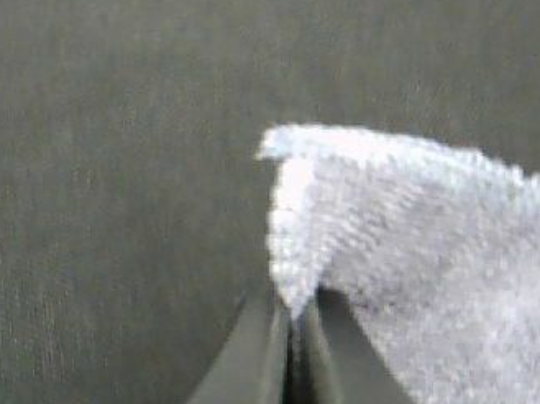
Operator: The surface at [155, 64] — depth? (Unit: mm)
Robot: 307 mm
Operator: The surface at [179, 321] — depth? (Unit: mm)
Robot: 233 mm
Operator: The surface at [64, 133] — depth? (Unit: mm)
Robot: 284 mm
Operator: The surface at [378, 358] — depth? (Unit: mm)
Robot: 97 mm
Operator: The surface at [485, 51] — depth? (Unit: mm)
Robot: 304 mm
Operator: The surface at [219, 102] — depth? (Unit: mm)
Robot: 291 mm
